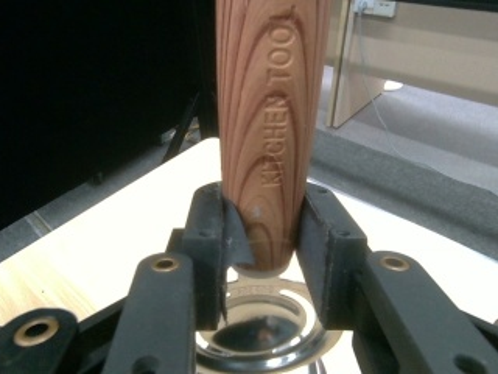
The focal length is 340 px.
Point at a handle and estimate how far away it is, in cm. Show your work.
Pixel: (273, 117)
Endpoints: (220, 135), (312, 135)
Span in pixels = 312 - 220 = 92 px
Real span ≈ 2.3 cm
Distance = focal length × real span / span in pixels = 340 × 2.3 / 92 = 8.5 cm
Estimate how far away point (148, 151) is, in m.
1.872
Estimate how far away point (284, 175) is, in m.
0.085
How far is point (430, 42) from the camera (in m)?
1.374
